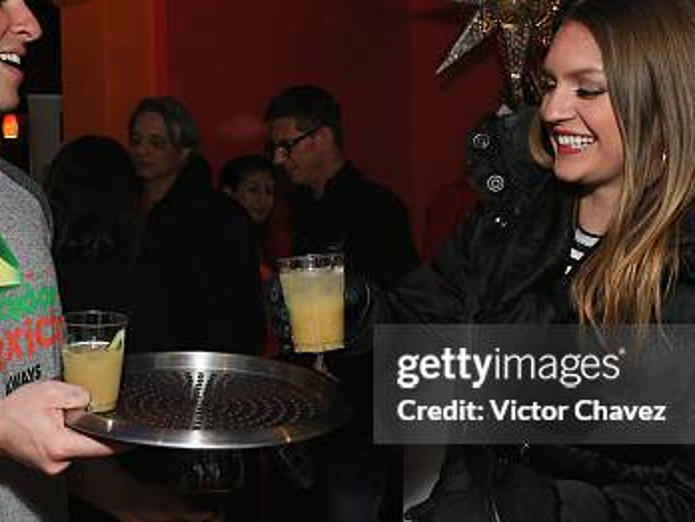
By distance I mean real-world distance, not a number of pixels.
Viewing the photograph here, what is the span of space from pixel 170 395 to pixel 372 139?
514 centimetres

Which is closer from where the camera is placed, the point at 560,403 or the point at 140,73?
the point at 560,403

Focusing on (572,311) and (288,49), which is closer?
(572,311)

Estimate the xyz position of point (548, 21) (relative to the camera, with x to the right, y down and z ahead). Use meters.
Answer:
(1.20, -1.44, 5.99)

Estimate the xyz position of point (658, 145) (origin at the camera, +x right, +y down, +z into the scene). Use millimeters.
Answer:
(525, -197, 1714)

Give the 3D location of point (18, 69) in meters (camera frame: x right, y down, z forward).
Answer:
(-0.53, -0.31, 1.53)

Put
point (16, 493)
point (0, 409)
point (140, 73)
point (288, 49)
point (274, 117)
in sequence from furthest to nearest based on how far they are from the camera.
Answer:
point (288, 49) > point (140, 73) > point (274, 117) > point (16, 493) > point (0, 409)

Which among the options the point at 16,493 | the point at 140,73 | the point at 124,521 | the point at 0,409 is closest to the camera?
the point at 0,409

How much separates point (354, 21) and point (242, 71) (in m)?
1.46

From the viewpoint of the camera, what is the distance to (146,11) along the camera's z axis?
4.50m

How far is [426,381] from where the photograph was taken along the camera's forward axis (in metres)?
2.11

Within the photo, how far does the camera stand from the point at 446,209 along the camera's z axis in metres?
5.68

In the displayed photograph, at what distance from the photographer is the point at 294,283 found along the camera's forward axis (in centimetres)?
180

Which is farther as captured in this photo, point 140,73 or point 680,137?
point 140,73

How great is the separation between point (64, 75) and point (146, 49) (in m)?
0.40

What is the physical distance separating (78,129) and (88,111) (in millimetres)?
100

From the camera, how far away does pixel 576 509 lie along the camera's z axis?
1.56 m

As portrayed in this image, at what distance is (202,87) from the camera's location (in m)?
4.78

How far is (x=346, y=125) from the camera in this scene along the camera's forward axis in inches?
245

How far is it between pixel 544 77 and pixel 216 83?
10.7ft

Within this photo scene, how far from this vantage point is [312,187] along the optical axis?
147 inches

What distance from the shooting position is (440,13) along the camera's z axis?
6.90 metres

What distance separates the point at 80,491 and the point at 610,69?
1163mm
